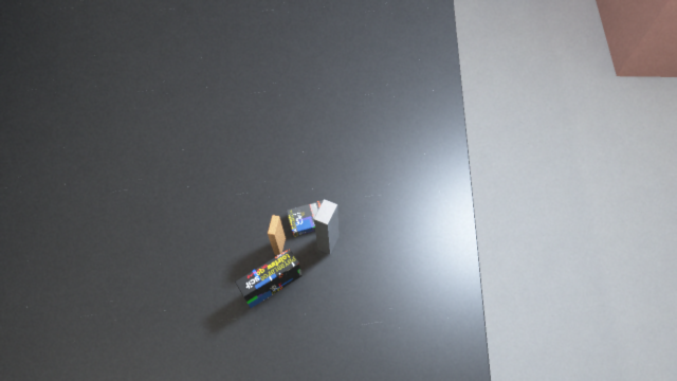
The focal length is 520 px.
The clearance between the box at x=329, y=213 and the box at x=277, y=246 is 0.055 metres.
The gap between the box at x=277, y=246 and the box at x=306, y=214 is 0.013 metres.
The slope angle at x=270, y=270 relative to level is 0 deg.
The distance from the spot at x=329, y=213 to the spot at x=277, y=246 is 0.113 metres.
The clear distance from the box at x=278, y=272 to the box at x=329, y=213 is 0.044 metres.
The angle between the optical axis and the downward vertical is 28 deg.
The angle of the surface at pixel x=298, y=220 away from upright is 90 deg.
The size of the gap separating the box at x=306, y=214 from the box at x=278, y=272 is 0.044 metres.
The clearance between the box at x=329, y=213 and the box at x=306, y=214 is 0.007 metres.
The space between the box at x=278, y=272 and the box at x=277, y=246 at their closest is 0.020 metres.
